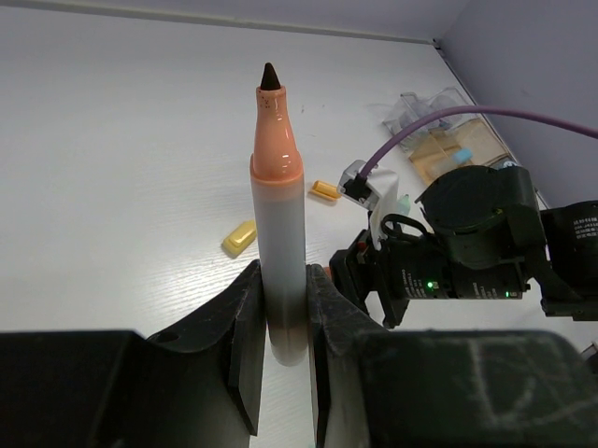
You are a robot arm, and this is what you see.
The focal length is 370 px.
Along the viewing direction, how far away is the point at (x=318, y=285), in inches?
4.5 in.

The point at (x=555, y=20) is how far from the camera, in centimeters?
69.4 cm.

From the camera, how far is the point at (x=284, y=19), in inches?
26.6 in.

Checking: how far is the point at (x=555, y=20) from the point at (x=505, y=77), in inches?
5.0 in.

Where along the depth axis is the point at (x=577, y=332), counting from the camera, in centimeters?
58.2 cm.

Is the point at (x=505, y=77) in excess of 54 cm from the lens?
Yes.

